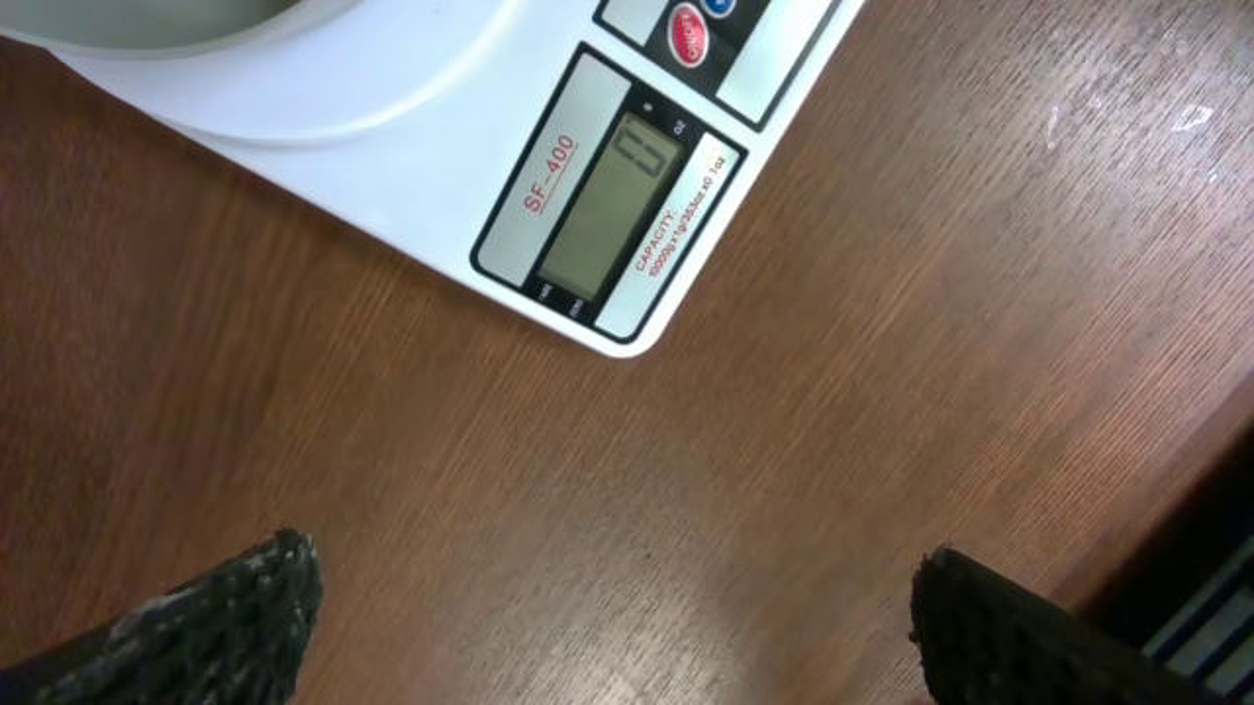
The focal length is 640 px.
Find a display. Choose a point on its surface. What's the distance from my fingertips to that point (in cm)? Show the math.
Where the fingertips would meet: at (621, 578), depth ~ 9.5 cm
Display: at (637, 159), depth ~ 17.9 cm
Forward = object depth - fingertip depth = 17.9 - 9.5 = 8.4 cm
Right of the fingertips ~ 0.4 cm
Down from the fingertips ~ -8.8 cm
Total distance = sqrt(forward**2 + right**2 + down**2) = sqrt(8.4**2 + 0.4**2 + (-8.8)**2) = 12.2 cm
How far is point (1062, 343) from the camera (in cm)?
22.3
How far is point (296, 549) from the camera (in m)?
0.091
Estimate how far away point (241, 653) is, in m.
0.080
